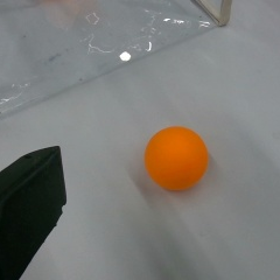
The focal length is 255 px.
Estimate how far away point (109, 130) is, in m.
0.19
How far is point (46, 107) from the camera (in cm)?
19.0
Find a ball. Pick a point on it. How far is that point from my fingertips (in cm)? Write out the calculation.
Where the fingertips would meet: pixel (185, 154), depth ≈ 11.2 cm
Ball: pixel (175, 158), depth ≈ 14.4 cm
Forward = object depth − fingertip depth = 14.4 − 11.2 = 3.2 cm
Right of the fingertips ≈ -0.3 cm
Down from the fingertips ≈ 0.4 cm
Straight-line distance = √(forward² + right² + down²) = √(3.2² + (-0.3)² + 0.4²) = 3.2 cm
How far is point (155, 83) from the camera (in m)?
0.21
